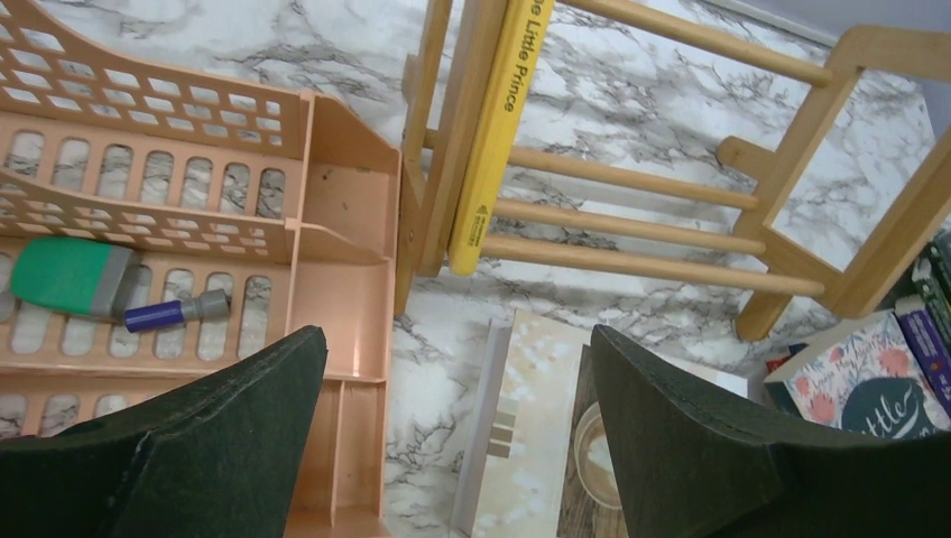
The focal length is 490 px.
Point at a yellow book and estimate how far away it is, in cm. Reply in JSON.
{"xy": [467, 226], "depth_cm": 23.3}
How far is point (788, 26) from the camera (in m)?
0.632
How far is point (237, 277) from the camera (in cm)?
32.4
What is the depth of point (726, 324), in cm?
46.9
